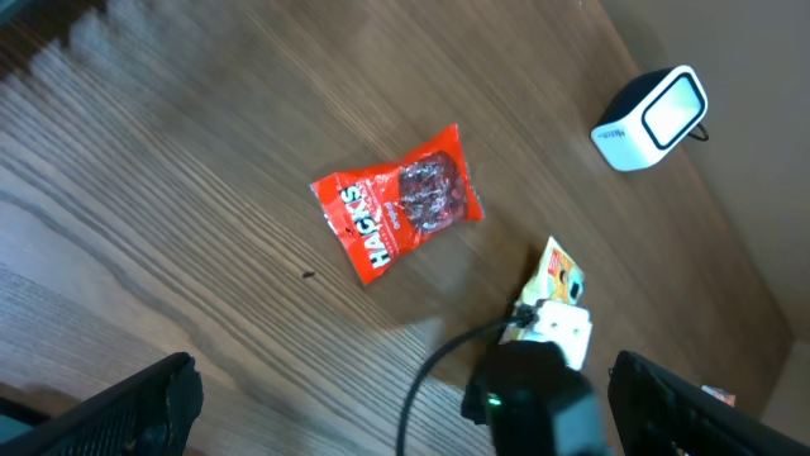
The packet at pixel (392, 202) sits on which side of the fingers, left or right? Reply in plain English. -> In the photo, the packet at pixel (392, 202) is found to the left of the gripper.
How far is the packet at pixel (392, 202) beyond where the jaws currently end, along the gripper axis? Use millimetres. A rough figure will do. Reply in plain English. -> The forward distance from the fingertips along the approach axis to the packet at pixel (392, 202) is 309 millimeters.
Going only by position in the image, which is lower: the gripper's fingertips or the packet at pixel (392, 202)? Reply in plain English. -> The gripper's fingertips are lower in the image.
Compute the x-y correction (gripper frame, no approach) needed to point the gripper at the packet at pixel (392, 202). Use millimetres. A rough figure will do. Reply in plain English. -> The alignment correction needed for the packet at pixel (392, 202) in the tool frame is 14 millimeters to the left and 84 millimeters down.
